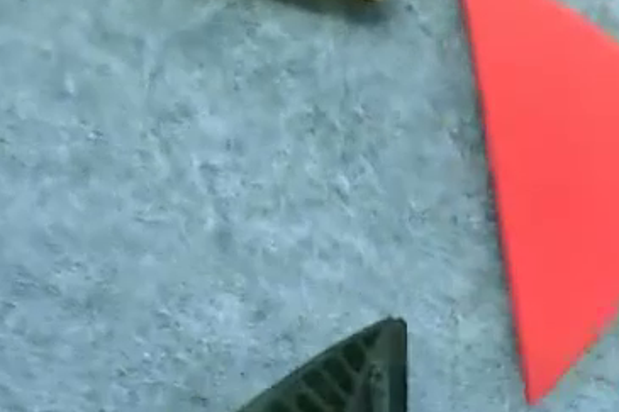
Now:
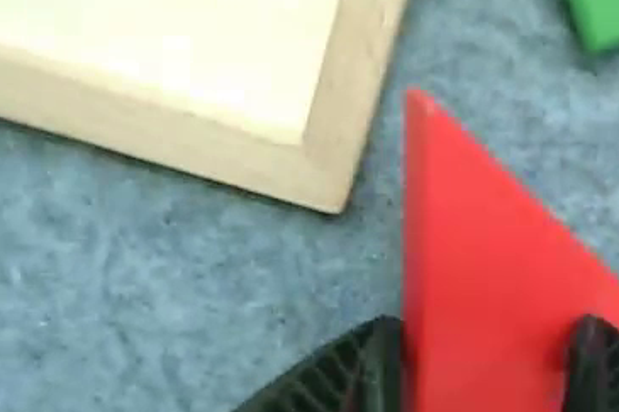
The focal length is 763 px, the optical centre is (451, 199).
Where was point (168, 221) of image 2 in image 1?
[209, 35]
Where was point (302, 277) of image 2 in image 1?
[333, 83]
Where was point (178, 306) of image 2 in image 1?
[218, 118]
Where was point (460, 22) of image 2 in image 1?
out of view
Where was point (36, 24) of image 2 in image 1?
out of view
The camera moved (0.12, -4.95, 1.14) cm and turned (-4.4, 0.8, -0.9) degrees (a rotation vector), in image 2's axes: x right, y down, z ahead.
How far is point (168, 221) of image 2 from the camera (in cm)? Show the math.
Match in image 1: (209, 35)
Lens distortion: small
With the camera's turn undone = (209, 35) rotated by (4.4, -0.8, 0.9) degrees = (195, -32)
Parallax in y = -32 - 221 = -253 px
Pixels from centre = -32 - 199 = -231 px
Depth = (focal length * move down - pixels from centre * move ahead) / parallax = (763 * (-4.95) - (-231) * 1.14) / (-253) = (-3776.85 - (-263.34)) / (-253) = -3513.51 / (-253) = 13.9 cm
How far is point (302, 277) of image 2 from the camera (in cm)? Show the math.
Match in image 1: (333, 83)
Lens distortion: small
With the camera's turn undone = (333, 83) rotated by (4.4, -0.8, 0.9) degrees = (323, 20)
Parallax in y = 20 - 277 = -257 px
Pixels from centre = 20 - 199 = -179 px
Depth = (focal length * move down - pixels from centre * move ahead) / parallax = (763 * (-4.95) - (-179) * 1.14) / (-257) = (-3776.85 - (-204.06)) / (-257) = -3572.79 / (-257) = 13.9 cm
